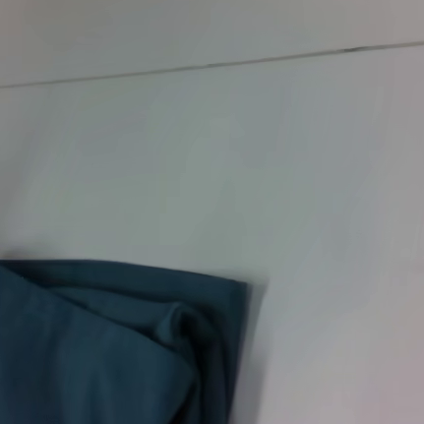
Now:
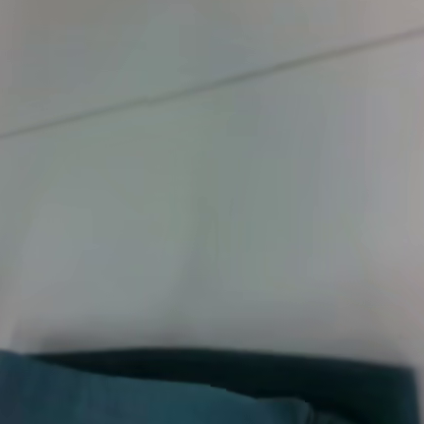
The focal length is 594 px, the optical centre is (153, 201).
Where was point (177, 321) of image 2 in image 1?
[107, 242]
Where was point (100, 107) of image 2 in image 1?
[81, 72]
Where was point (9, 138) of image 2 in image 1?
[6, 87]
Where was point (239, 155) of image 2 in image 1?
[173, 125]
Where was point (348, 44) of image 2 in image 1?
[264, 50]
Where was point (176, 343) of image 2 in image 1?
[104, 258]
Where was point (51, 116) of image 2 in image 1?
[42, 74]
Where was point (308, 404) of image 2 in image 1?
[178, 302]
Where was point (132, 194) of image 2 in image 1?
[93, 145]
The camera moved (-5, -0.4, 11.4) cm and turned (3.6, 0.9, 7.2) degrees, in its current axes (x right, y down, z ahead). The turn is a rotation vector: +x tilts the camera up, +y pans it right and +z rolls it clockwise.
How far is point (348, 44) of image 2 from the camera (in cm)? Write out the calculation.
In image 1: (264, 50)
Lens distortion: small
With the camera's turn undone = (264, 50) rotated by (-3.6, -0.9, -7.2) degrees = (236, 78)
Shift in x = 236 - 348 = -112 px
Pixels from centre = 236 - 153 = 83 px
Depth = (focal length * move right - pixels from centre * move ahead) / shift = (594 * (-5) - 83 * 11.4) / (-112) = (-2970 - 946.2) / (-112) = -3916.2 / (-112) = 35.0 cm
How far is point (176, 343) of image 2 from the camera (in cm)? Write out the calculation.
In image 1: (104, 258)
Lens distortion: small
With the camera's turn undone = (104, 258) rotated by (-3.6, -0.9, -7.2) degrees = (104, 302)
Shift in x = 104 - 176 = -72 px
Pixels from centre = 104 - 153 = -49 px
Depth = (focal length * move right - pixels from centre * move ahead) / shift = (594 * (-5) - (-49) * 11.4) / (-72) = (-2970 - (-558.6)) / (-72) = -2411.4 / (-72) = 33.5 cm
